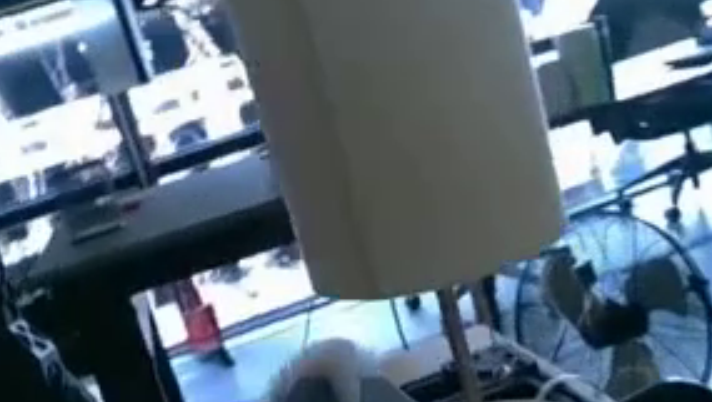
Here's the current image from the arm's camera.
**Which one's further back, point (648, 338) or point (680, 143)?**
point (680, 143)

**please estimate depth for point (111, 250)
(Unit: m)**
1.00 meters

**Which object lies further away from the lens, point (598, 3) or point (448, 6)?**
point (598, 3)

**I'd like the distance from the camera to point (673, 153). (Unit: m)**
3.70 meters

**What depth would a depth sensor at the camera report for point (595, 148)? (Unit: m)**
3.61 meters

**Report the point-to-point distance between point (648, 338) and point (448, 6). (Unit: m)**
1.82 meters

